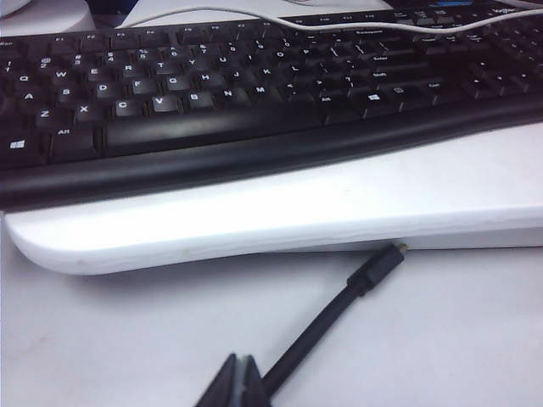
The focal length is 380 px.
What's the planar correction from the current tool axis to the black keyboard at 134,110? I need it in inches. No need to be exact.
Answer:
3 to the left; 1 up
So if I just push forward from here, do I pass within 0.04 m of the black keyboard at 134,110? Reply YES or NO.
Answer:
NO.
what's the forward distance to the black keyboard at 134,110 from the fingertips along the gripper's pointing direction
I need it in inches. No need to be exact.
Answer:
5
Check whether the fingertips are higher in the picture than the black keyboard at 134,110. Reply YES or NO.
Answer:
NO.
